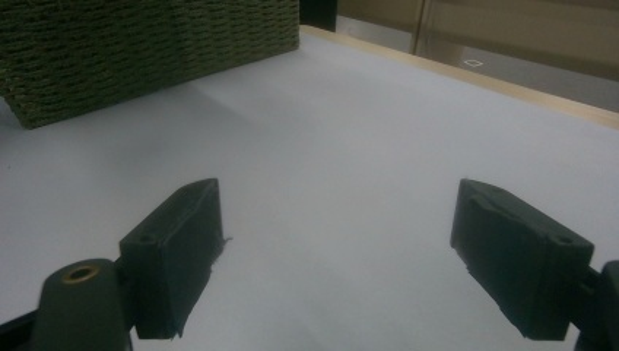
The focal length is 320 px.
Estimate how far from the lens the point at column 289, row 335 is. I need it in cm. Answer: About 16.7 centimetres.
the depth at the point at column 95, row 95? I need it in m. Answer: About 0.356 metres.
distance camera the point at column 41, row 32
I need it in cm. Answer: About 30.5 centimetres.
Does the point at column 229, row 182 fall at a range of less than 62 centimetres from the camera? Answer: Yes.
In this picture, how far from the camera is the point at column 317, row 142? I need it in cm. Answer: About 30.7 centimetres.
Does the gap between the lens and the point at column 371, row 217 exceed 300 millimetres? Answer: No.
